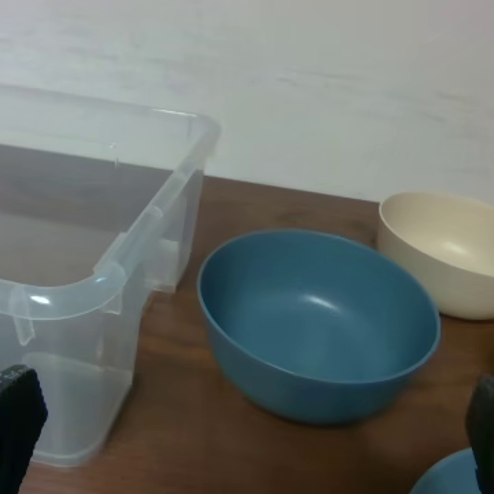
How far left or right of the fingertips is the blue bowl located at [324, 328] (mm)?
I'd say 61 millimetres to the right.
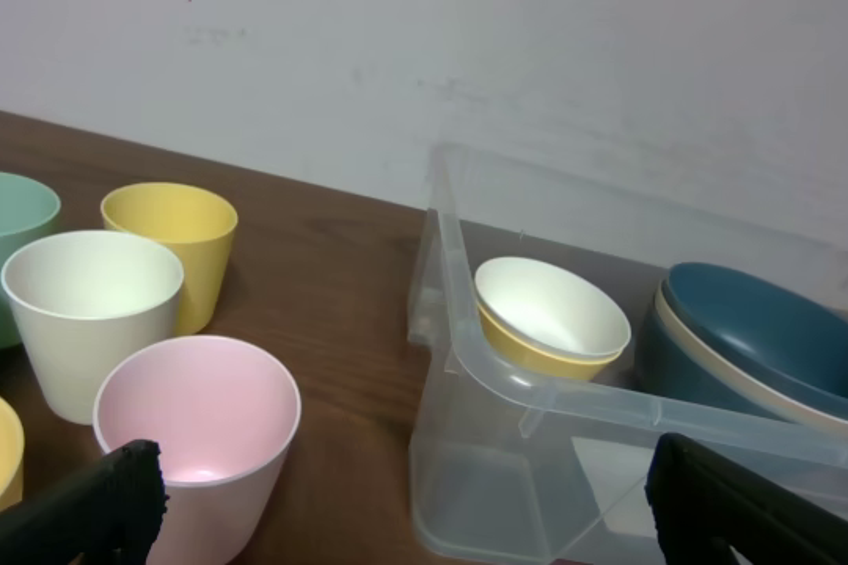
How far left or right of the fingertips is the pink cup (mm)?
I'd say 92 millimetres to the left.
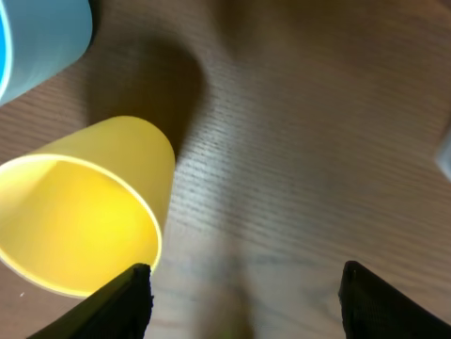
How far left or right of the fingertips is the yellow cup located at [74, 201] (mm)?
I'd say 94 millimetres to the left.
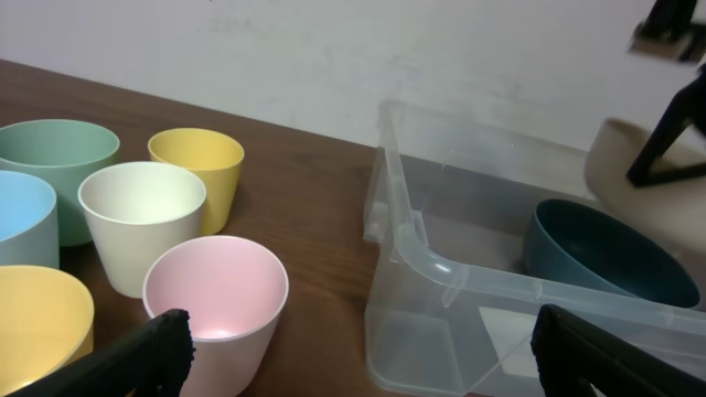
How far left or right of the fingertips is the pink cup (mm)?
I'd say 92 millimetres to the left.
